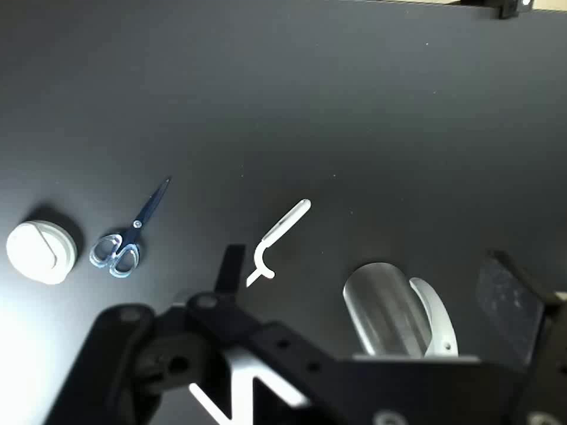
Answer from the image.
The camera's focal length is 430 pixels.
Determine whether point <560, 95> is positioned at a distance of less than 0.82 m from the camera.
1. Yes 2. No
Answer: 1. Yes
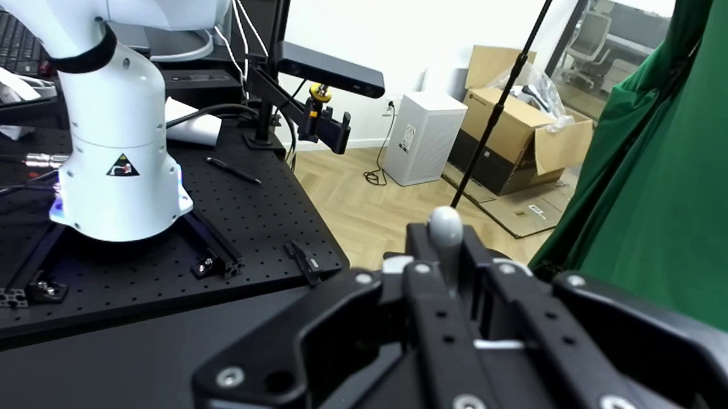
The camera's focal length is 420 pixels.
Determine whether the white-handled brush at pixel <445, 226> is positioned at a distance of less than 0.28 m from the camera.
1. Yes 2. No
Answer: 1. Yes
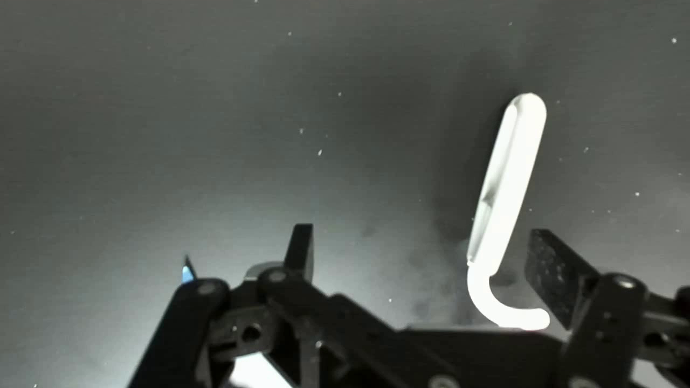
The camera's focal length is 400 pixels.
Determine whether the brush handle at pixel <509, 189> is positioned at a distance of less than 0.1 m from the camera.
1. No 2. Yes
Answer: 1. No
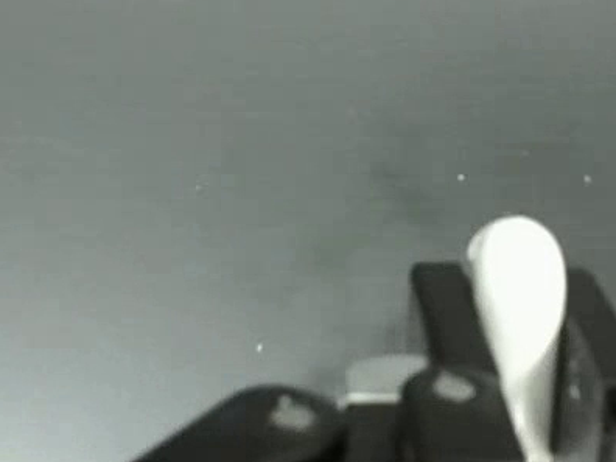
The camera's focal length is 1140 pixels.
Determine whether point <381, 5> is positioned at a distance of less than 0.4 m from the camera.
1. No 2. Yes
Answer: 2. Yes
